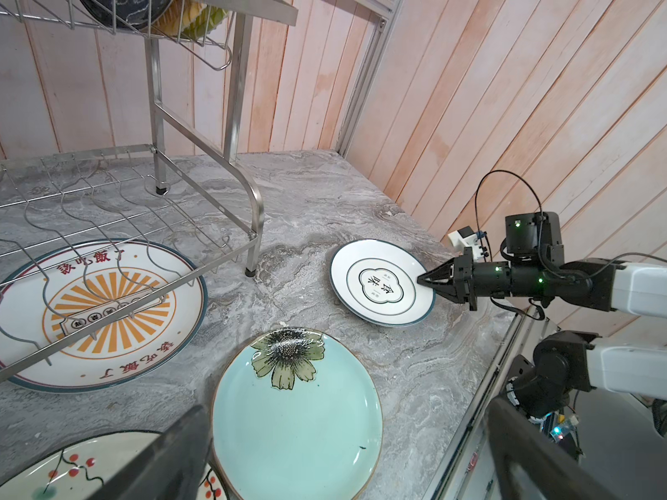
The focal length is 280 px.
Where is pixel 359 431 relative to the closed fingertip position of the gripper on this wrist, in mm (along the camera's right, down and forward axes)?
(27, 154, 241)

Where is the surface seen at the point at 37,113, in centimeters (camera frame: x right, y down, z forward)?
(-45.1, -19.6, 45.8)

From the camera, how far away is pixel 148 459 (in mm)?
72

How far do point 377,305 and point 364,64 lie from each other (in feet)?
2.257

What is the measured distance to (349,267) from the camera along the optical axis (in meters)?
0.532

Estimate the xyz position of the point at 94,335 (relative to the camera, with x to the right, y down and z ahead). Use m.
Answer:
(-0.260, 0.088, 0.319)

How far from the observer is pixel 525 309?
24.08 inches

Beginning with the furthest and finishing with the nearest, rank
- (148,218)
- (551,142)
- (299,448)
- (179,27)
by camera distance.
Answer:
(551,142), (148,218), (299,448), (179,27)

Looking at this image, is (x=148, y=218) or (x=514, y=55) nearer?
(x=148, y=218)

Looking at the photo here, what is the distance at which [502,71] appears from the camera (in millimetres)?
625

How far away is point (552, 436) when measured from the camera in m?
0.415

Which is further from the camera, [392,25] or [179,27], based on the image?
[392,25]

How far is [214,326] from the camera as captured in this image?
37.8 cm

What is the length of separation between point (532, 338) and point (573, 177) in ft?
1.102

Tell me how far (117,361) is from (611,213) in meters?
0.862

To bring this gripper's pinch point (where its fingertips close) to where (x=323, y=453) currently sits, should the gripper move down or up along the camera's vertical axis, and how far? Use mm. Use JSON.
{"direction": "down", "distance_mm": 160}

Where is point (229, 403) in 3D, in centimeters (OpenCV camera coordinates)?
(-11.2, 15.5, 30.6)

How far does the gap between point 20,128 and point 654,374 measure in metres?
0.922

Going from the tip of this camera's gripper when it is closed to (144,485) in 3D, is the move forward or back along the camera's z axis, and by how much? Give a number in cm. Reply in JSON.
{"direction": "back", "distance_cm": 2.7}

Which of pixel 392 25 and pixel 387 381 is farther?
pixel 392 25

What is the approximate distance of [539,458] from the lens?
2.57 inches

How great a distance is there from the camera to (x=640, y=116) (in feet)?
1.621

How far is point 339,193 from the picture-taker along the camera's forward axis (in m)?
0.720

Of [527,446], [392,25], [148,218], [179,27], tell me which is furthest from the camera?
[392,25]

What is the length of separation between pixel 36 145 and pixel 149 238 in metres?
0.244

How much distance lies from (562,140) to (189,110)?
2.585ft

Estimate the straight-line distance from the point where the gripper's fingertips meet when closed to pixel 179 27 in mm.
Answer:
285
